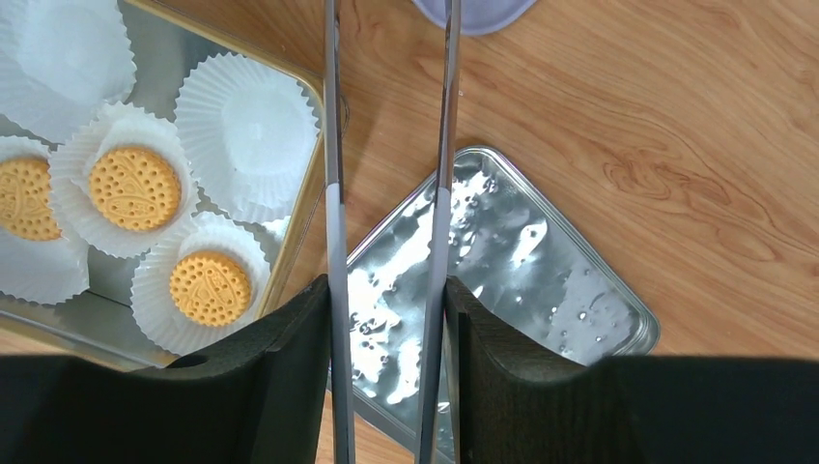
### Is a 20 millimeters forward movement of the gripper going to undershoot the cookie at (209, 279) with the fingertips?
Yep

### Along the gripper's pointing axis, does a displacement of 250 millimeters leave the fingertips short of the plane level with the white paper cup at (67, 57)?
Nope

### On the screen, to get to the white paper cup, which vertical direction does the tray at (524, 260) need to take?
Up

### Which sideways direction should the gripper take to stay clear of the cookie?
Right

